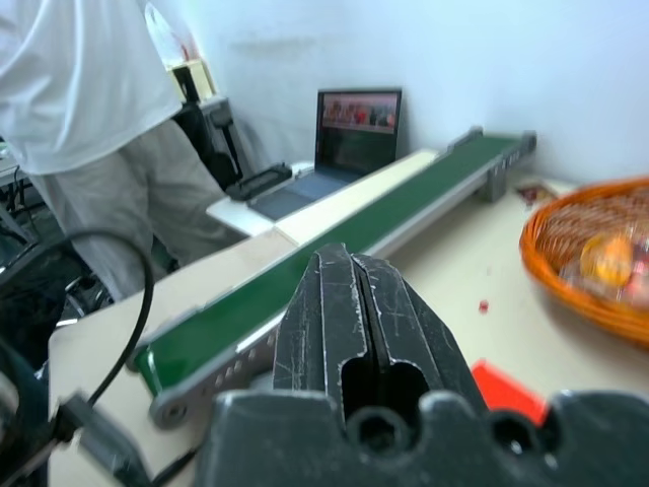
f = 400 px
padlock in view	No
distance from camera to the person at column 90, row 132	91.2 centimetres
